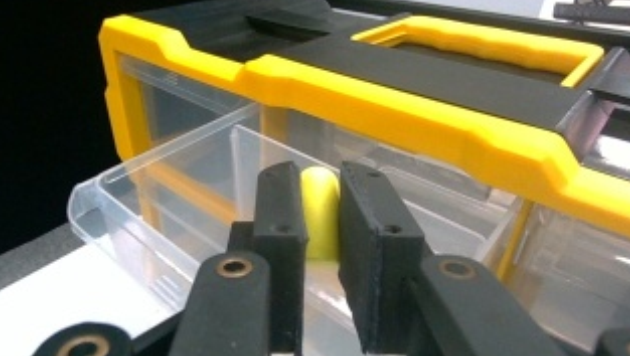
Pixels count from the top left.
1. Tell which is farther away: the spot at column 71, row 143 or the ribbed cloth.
not in the image
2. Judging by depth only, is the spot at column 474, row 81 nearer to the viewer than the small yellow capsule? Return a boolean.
false
